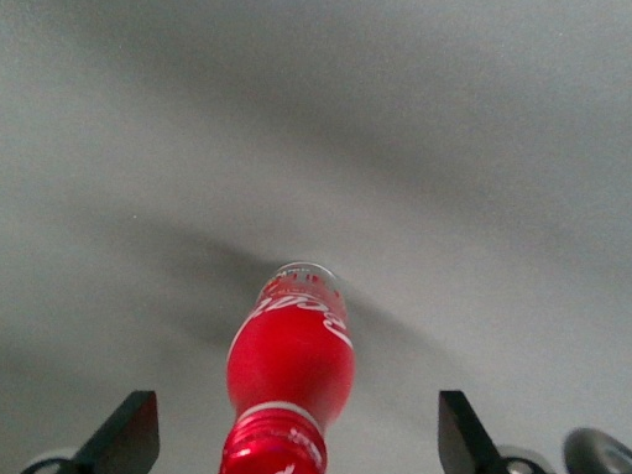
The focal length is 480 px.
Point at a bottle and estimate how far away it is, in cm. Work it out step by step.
Location: (290, 365)
Endpoints: (229, 393), (345, 403)
Span in the image = sqrt((345 - 229)^2 + (403 - 393)^2) = 116 px
Actual span: about 4.0 cm
Distance from the camera = focal length * actual span / span in the image = 480 * 4.0 / 116 = 16.6 cm
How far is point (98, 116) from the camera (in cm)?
28.1
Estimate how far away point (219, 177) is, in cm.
28.6
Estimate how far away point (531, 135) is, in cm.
28.7
